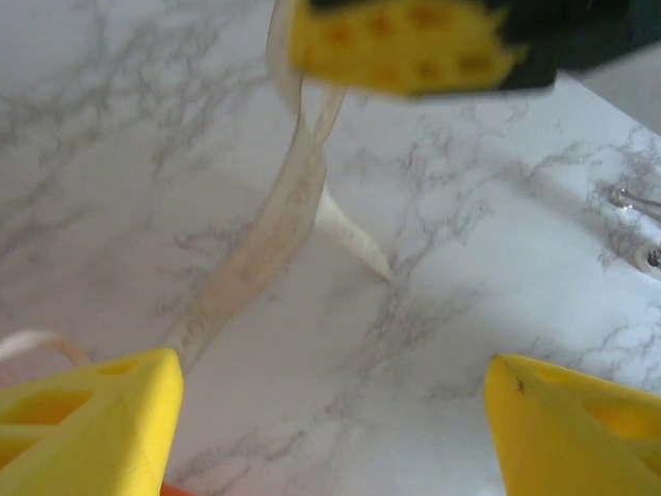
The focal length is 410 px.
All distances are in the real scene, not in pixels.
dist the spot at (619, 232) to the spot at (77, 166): 47.1 cm
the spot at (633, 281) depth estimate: 34.8 cm
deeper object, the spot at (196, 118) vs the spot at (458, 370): The spot at (196, 118)
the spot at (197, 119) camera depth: 36.5 cm
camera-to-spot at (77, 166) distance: 33.4 cm
